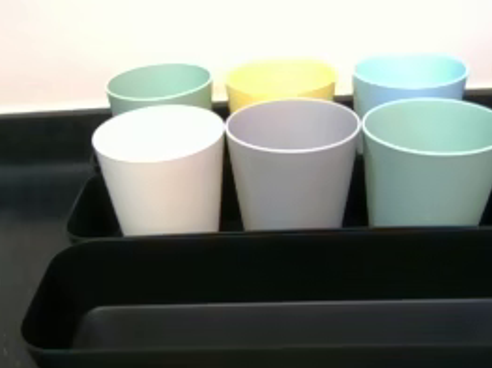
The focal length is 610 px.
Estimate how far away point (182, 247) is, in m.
0.327
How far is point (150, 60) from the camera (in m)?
0.471
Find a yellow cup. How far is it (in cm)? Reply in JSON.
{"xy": [274, 79], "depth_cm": 41.9}
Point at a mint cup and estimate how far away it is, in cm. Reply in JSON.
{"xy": [416, 157], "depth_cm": 29.4}
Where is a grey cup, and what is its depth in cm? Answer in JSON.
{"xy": [290, 135], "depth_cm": 36.4}
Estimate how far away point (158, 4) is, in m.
0.449
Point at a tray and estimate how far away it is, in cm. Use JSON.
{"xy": [453, 314], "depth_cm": 32.1}
